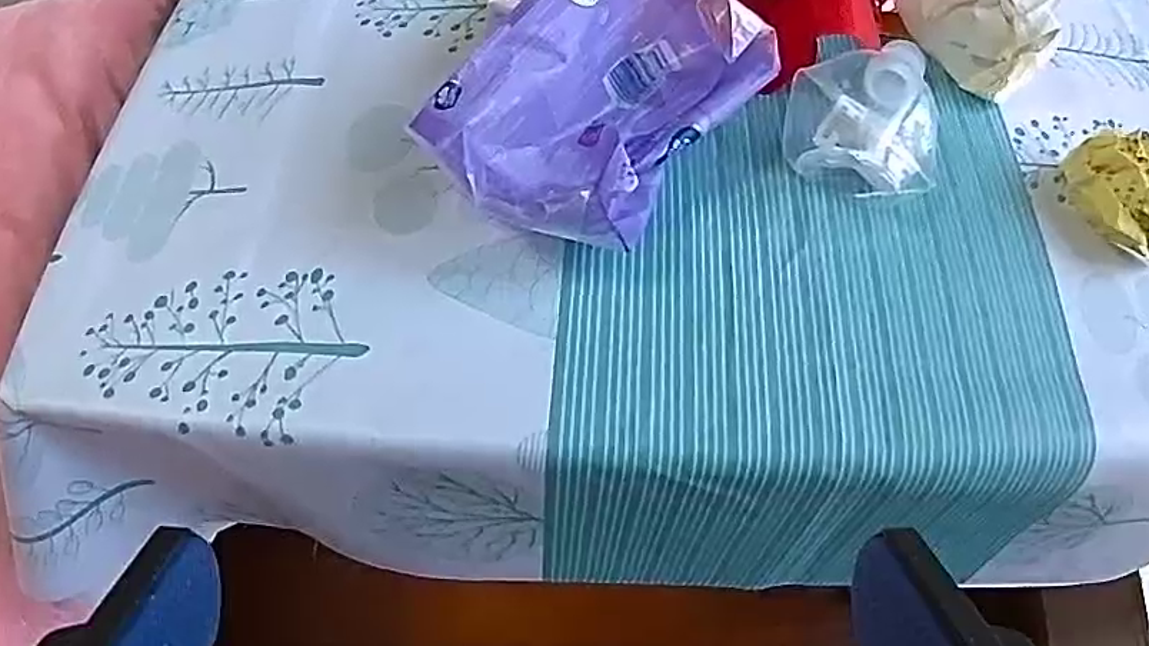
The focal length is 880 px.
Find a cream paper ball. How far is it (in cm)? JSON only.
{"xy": [981, 9], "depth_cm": 39.3}
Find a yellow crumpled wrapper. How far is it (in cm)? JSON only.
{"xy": [1123, 187], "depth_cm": 34.2}
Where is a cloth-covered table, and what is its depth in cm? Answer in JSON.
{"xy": [759, 366], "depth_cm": 33.5}
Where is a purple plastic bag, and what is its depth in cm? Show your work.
Position in the image: (595, 95)
Edge pixels: (502, 8), (673, 151)
Size in the image = sqrt((673 - 502)^2 + (151 - 8)^2) = 223 px
Physical size ≈ 9.1 cm
Distance = focal length * physical size / size in the image = 880 * 9.1 / 223 = 35.9 cm
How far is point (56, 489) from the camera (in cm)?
37.6
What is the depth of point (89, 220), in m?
0.393
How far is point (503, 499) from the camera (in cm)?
34.5
